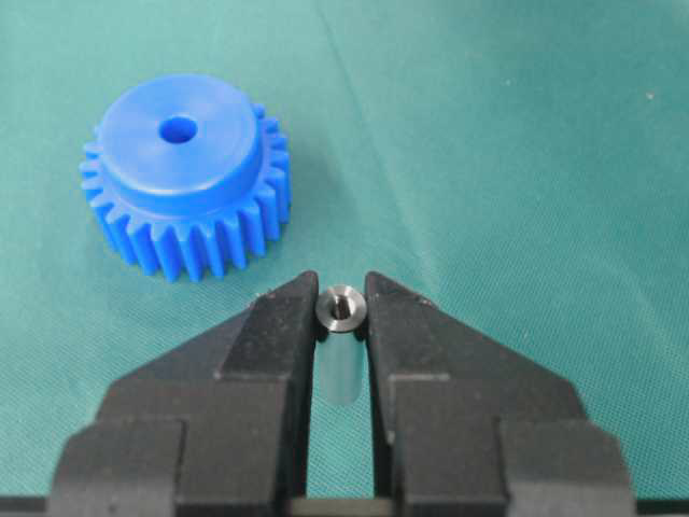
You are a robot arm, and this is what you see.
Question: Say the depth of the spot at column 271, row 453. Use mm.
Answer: Roughly 85 millimetres from the viewpoint.

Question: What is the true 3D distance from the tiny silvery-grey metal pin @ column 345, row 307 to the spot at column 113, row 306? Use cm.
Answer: I'd say 15.4 centimetres.

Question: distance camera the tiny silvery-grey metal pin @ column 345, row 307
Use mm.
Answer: Somewhere near 141 millimetres.

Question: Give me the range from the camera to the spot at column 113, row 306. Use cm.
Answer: Maybe 26.7 centimetres.

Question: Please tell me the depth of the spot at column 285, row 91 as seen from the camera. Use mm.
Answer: It's about 331 millimetres away.

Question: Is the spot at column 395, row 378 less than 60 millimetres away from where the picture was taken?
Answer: No

